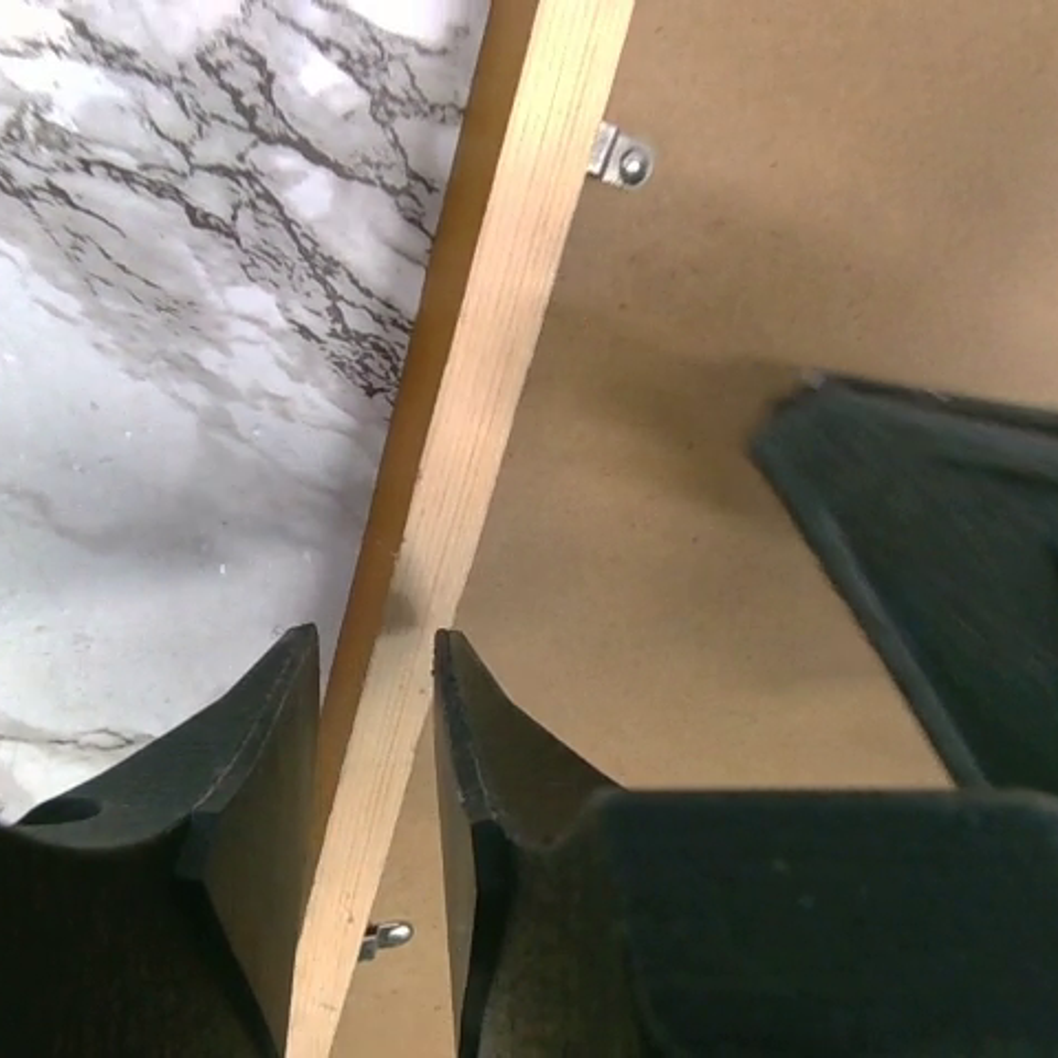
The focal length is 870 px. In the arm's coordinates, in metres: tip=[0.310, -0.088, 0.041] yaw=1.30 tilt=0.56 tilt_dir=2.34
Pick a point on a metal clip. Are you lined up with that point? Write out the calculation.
Metal clip: at (620, 159)
Spot straight below the gripper: (354, 609)
Error right in the image ≈ 0.049 m
Error up in the image ≈ 0.078 m
Image right, in the arm's axes = (cos(yaw), sin(yaw)) = (cos(1.30), sin(1.30)) = (0.267, 0.964)
Image up, in the arm's axes = (-sin(yaw), cos(yaw)) = (-0.964, 0.267)
Move = error right · image right + error up · image up = 0.049 · (0.267, 0.964) + 0.078 · (-0.964, 0.267) = (-0.062, 0.068) m
Target = tip + move = (0.310, -0.088) + (-0.062, 0.068) = (0.248, -0.020) m
Length of the move = √((-0.062)² + 0.068²) = 0.092 m
Lined up (within 0.02 m)? 0.092 ≥ 0.02, so no
